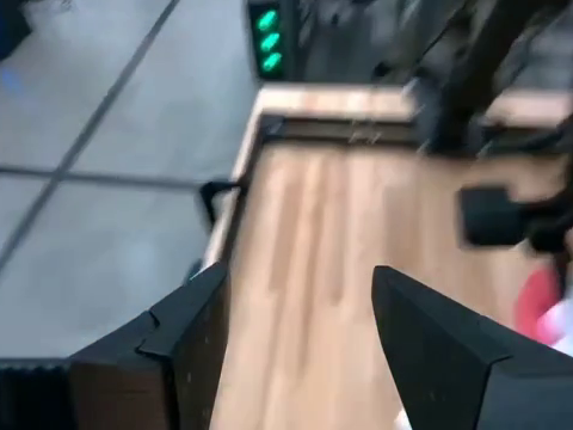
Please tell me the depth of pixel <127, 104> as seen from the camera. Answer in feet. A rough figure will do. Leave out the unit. 8
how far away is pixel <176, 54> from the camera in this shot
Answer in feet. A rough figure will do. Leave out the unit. 9
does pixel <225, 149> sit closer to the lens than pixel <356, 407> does no
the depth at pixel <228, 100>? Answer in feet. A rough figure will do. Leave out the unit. 8
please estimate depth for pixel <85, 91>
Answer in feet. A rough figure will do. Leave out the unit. 8
